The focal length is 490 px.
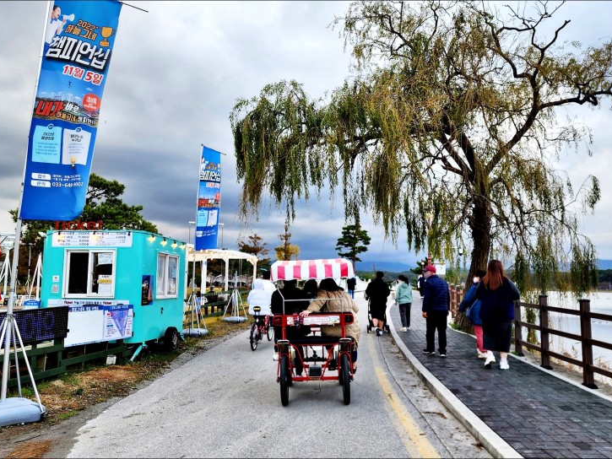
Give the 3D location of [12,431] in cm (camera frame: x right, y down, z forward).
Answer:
(-349, 240, 579)

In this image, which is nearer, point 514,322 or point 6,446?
point 6,446

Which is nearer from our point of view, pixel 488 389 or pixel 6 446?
pixel 6 446

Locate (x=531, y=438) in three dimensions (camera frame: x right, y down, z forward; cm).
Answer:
(230, 213, 503)

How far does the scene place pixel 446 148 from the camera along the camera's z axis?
39.1 ft

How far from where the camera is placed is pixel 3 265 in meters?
28.0

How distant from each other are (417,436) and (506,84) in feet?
33.3

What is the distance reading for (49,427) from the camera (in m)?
5.97

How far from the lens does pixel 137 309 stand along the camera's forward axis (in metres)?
10.8

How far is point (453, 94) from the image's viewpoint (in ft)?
40.0

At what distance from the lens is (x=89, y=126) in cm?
727

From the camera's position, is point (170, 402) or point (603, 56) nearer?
point (170, 402)

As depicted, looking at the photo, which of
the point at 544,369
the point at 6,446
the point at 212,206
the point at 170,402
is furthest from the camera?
the point at 212,206

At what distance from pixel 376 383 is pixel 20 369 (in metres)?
5.88

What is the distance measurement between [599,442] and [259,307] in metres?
9.46

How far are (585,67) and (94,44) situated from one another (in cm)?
1121

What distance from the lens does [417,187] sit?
466 inches

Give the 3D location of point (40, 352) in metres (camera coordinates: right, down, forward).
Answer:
(-4.34, 2.01, 7.98)

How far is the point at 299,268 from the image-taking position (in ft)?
26.2

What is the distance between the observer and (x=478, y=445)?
500 centimetres

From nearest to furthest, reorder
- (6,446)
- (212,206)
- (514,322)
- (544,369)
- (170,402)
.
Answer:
(6,446)
(170,402)
(544,369)
(514,322)
(212,206)

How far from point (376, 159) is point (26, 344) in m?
7.81

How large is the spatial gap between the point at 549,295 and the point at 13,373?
11.1m
